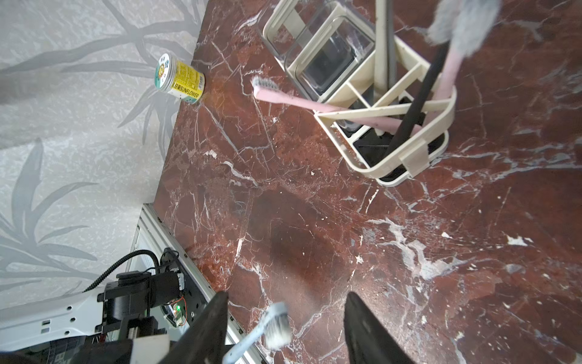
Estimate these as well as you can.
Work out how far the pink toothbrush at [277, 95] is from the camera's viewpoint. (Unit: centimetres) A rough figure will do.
Its depth is about 16 centimetres.
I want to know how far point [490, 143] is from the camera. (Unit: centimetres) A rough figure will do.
Its depth is about 20 centimetres.
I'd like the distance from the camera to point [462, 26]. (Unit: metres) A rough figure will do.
Roughly 0.07 metres.
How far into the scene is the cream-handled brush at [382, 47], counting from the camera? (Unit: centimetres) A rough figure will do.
Close to 15 centimetres.
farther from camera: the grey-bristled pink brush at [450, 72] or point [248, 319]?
Point [248, 319], by depth.
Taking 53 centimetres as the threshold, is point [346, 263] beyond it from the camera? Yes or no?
No.
